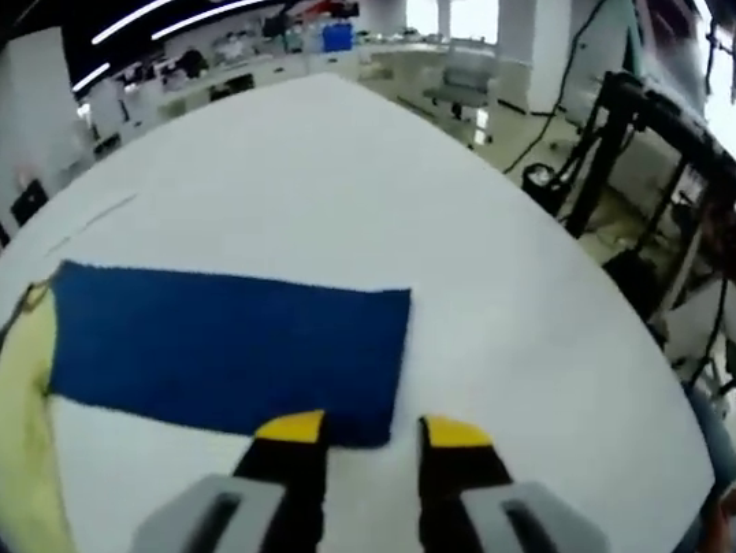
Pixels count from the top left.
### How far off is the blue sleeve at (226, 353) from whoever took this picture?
Its depth is about 5.7 inches.

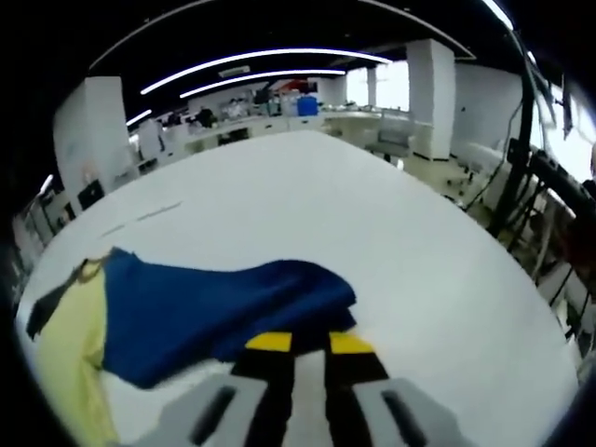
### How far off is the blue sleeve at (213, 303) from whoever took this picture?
Its depth is about 5.5 inches.

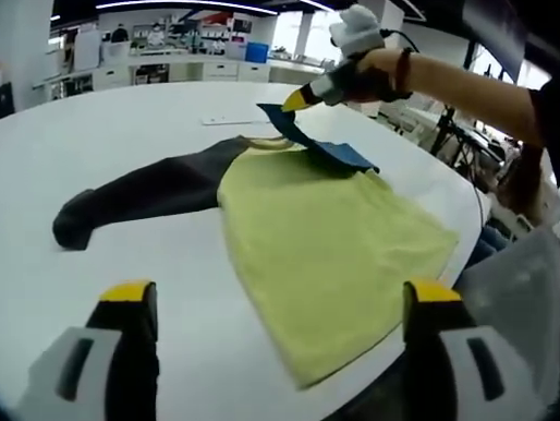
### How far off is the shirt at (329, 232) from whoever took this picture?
Its depth is about 11.9 inches.

